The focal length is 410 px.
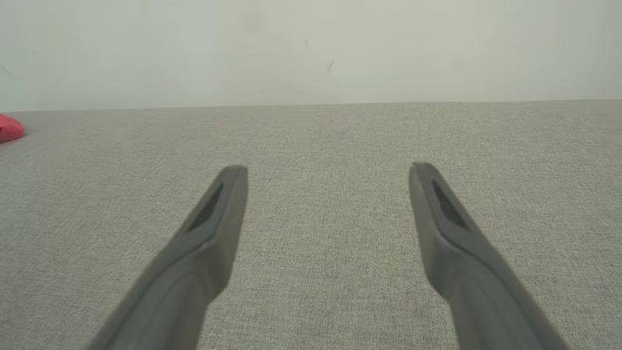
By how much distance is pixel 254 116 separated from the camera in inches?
18.00

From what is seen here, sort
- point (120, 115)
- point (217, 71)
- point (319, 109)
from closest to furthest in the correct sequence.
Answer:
point (319, 109), point (120, 115), point (217, 71)

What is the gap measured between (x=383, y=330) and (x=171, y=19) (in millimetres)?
583

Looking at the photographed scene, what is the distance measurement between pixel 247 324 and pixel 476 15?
19.69 inches

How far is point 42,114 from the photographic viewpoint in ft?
1.78

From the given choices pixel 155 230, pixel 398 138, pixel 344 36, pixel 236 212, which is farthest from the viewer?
pixel 344 36

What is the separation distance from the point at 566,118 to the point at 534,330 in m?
0.38

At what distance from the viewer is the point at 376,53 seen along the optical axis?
57.9 cm

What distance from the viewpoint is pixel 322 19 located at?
572 mm

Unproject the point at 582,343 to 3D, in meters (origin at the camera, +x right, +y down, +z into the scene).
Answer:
(0.129, 0.080, 0.179)

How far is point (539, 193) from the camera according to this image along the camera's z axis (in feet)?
0.88

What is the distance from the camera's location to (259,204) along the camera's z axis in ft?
0.97

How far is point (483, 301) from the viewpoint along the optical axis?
0.229ft

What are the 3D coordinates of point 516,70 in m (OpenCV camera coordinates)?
(0.294, -0.150, 0.545)

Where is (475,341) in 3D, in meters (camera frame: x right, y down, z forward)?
(0.029, 0.029, 0.067)

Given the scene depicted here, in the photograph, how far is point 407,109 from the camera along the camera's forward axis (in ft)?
1.40

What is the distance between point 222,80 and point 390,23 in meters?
0.28

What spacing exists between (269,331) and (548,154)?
0.26 meters

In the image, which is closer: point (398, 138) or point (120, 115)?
point (398, 138)

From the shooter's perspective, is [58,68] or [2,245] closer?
[2,245]

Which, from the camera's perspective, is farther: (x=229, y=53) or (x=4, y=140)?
(x=229, y=53)

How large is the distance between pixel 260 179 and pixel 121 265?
0.371 ft

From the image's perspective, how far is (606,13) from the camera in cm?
48.4
